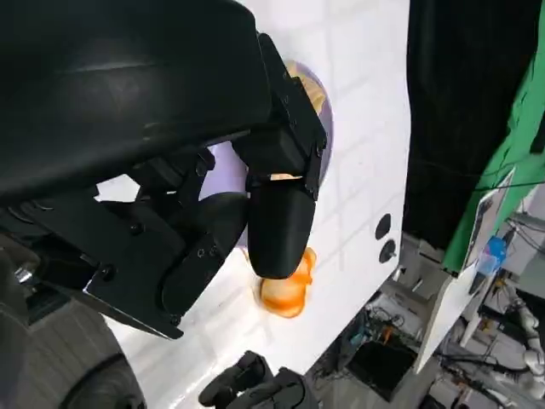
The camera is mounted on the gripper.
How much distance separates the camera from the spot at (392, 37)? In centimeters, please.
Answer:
~46.2 centimeters
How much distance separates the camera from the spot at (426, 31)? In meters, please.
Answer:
~0.725 meters
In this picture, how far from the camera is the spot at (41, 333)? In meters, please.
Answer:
~0.937 meters
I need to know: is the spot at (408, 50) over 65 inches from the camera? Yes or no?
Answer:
No
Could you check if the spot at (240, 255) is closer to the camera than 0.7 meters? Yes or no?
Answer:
Yes
